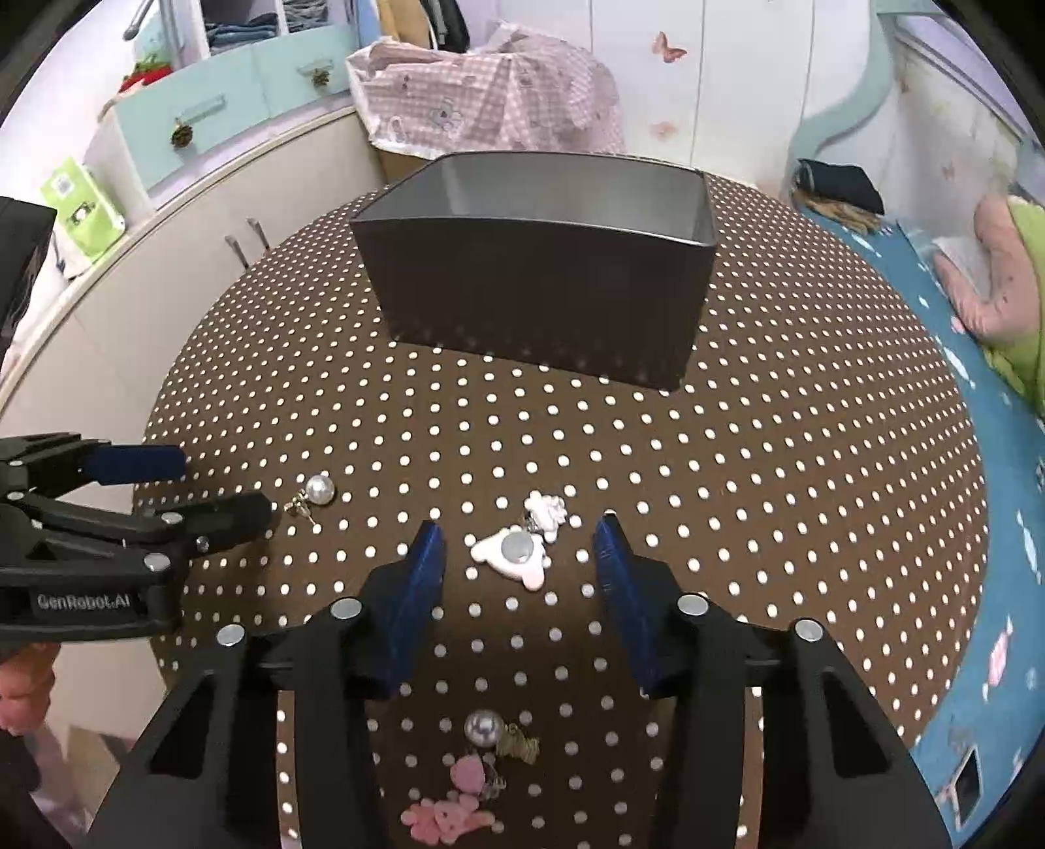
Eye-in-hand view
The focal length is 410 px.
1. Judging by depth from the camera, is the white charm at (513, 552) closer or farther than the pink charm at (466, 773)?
farther
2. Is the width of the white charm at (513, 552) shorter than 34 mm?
Yep
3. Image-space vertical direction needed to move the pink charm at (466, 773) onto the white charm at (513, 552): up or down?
up
